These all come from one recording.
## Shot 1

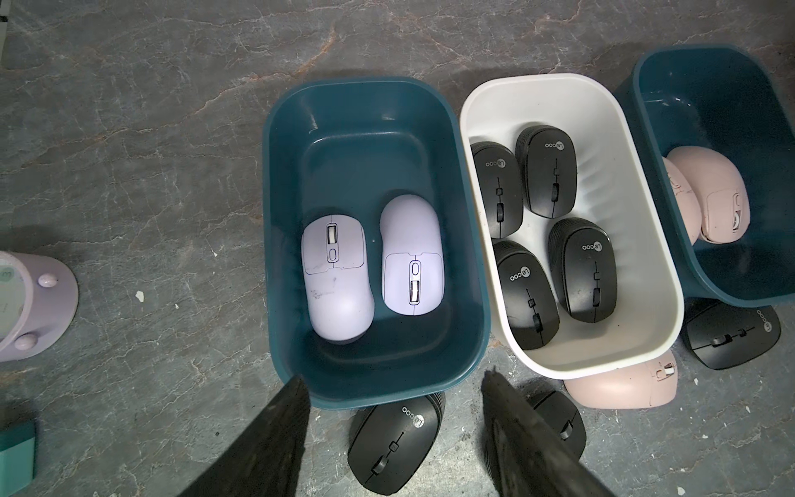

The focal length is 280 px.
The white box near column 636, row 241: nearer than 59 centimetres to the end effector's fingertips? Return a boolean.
true
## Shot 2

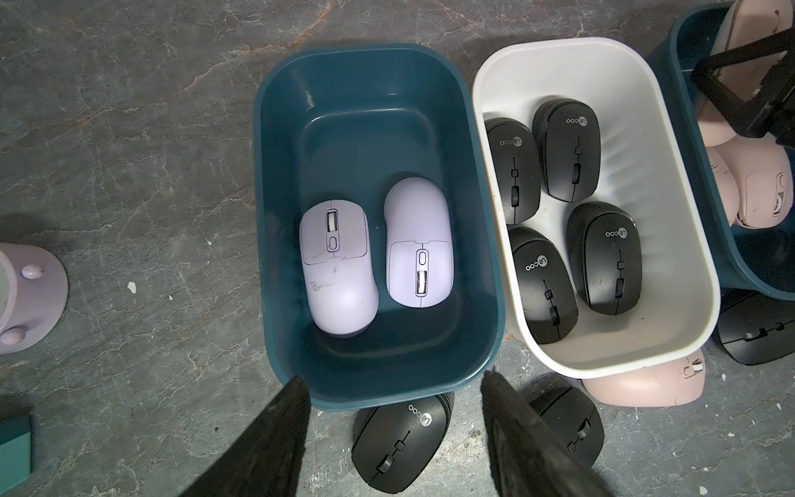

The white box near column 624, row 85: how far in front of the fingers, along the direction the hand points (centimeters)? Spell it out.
twenty-two centimetres
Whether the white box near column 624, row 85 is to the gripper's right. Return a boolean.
true
